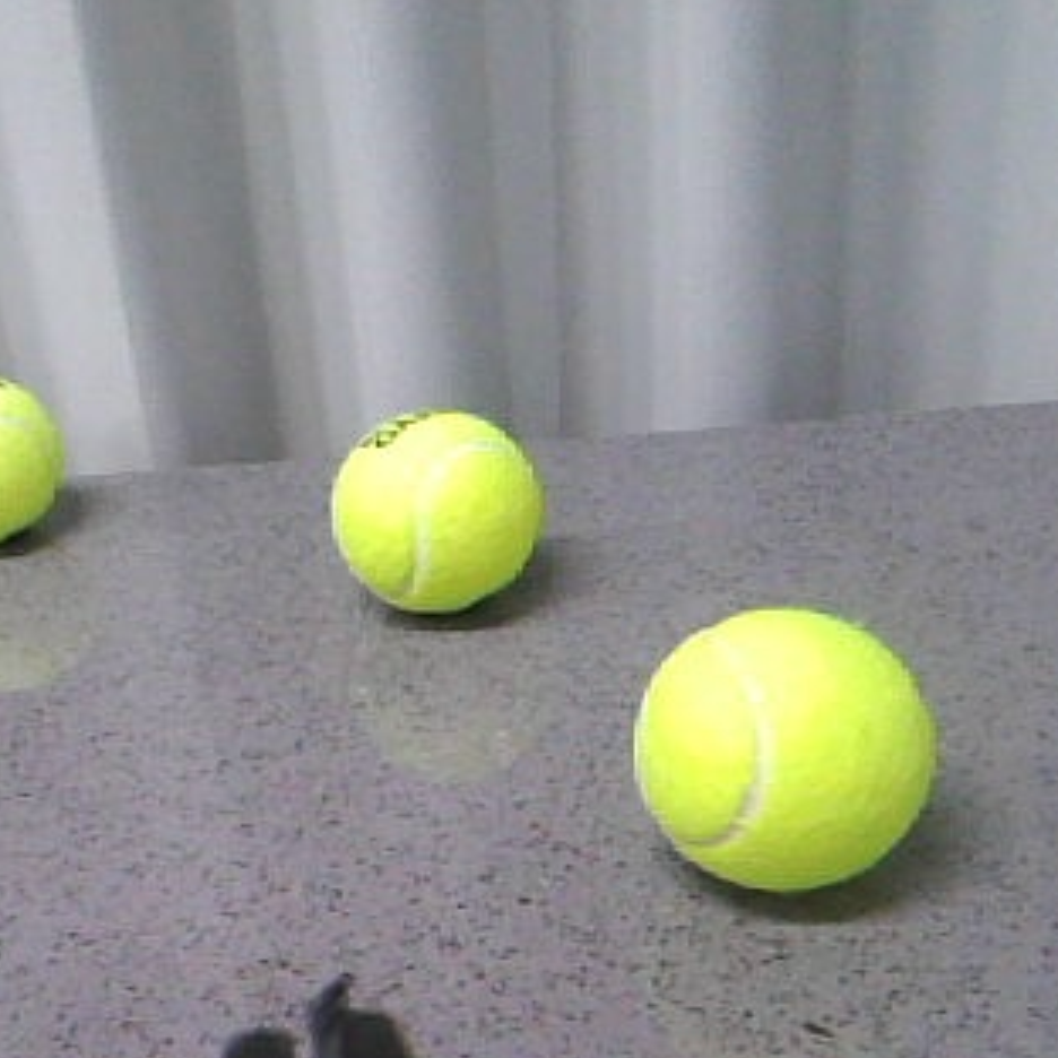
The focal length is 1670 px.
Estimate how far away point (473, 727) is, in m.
0.48
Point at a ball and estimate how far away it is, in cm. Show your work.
Pixel: (781, 730)
Edges: (635, 751), (934, 751)
Size in pixels = 934 - 635 = 299 px
Physical size: about 6.5 cm
Depth = focal length * physical size / size in pixels = 1670 * 6.5 / 299 = 36.3 cm
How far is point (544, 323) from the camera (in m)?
0.69
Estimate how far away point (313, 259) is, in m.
0.68
